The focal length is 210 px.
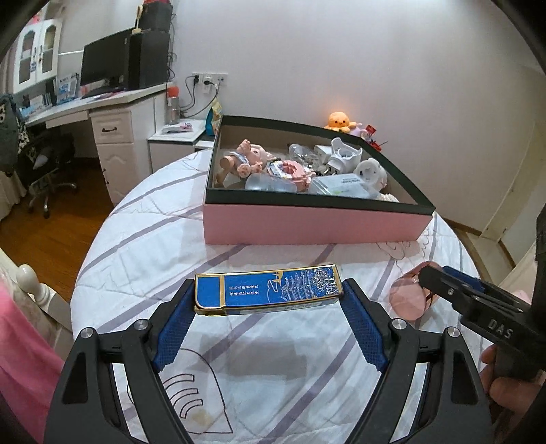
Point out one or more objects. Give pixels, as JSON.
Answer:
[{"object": "monitor", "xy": [102, 68]}]

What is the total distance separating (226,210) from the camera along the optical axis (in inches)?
6.59

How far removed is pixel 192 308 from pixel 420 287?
17.1 centimetres

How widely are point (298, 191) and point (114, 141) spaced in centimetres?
112.1

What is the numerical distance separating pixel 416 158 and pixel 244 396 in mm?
1893

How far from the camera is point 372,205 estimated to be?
0.620 feet

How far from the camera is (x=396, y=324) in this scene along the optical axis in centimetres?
6.7

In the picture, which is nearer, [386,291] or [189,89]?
[386,291]

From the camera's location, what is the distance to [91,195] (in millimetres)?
1182

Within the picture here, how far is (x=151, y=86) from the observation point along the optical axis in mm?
906

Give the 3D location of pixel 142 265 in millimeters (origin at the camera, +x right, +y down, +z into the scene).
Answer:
(-107, 35, 155)

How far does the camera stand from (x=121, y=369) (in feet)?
0.294

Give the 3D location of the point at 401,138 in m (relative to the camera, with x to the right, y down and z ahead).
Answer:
(1.026, -0.659, 1.282)

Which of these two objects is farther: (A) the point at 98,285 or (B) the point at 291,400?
(A) the point at 98,285

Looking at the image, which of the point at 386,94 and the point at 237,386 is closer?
the point at 237,386

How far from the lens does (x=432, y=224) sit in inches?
11.37

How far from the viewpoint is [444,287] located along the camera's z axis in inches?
4.41

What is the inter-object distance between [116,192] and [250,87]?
109.3 centimetres
